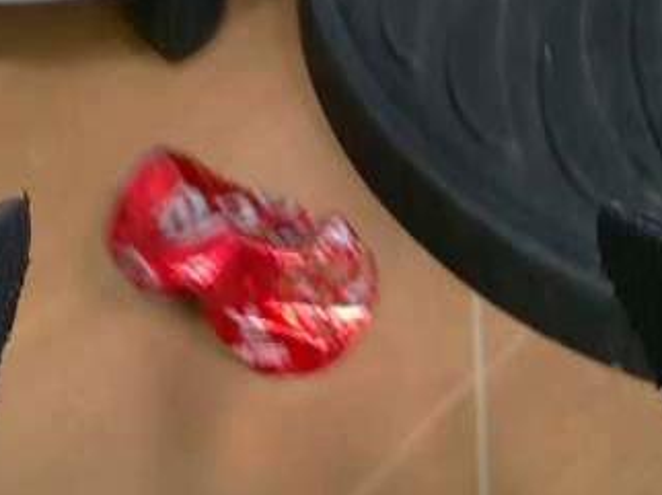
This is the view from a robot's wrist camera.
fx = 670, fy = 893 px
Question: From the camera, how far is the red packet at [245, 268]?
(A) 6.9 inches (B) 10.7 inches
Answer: B

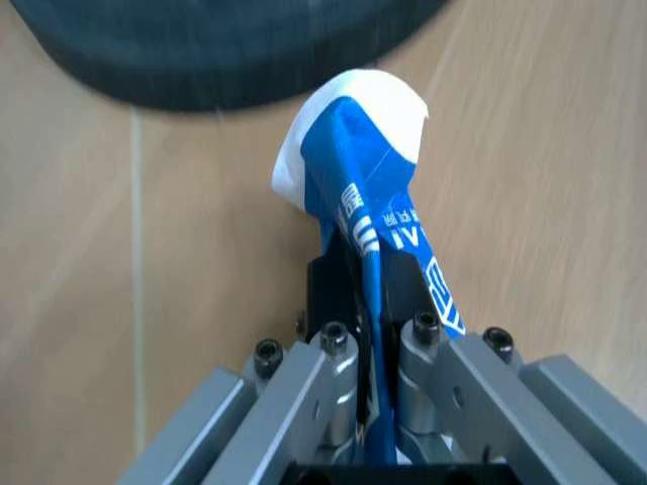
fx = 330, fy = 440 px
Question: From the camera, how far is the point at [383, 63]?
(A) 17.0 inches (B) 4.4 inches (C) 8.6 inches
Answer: C

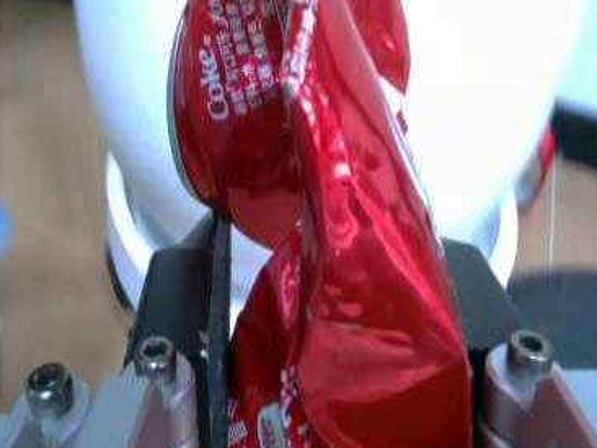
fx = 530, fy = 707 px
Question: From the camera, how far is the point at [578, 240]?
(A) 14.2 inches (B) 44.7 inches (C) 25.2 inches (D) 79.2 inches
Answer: C

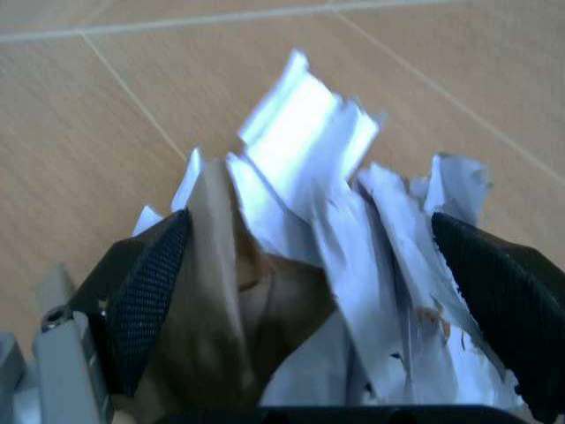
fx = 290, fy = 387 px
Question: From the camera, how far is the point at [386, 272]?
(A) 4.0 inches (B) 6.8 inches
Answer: A

